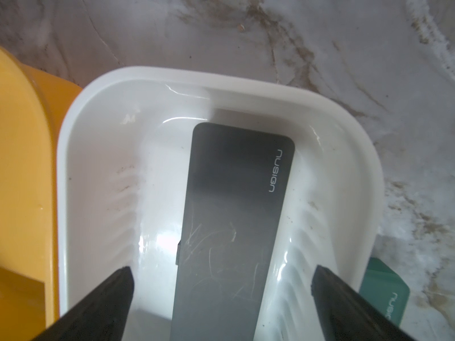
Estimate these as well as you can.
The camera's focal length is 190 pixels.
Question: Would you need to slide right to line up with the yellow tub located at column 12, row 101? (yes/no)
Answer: No.

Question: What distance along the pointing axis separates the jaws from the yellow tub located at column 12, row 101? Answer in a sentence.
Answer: Along the gripper's pointing direction, the yellow tub located at column 12, row 101 lies ahead of the fingertips by 11.0 centimetres.

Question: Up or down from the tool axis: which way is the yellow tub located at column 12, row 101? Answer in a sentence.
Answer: For pointing at the yellow tub located at column 12, row 101, the required vertical shift in the gripper's frame is up.

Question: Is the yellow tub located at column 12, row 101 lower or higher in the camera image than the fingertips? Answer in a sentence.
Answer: In the camera image, the yellow tub located at column 12, row 101 appears higher than the fingertips.

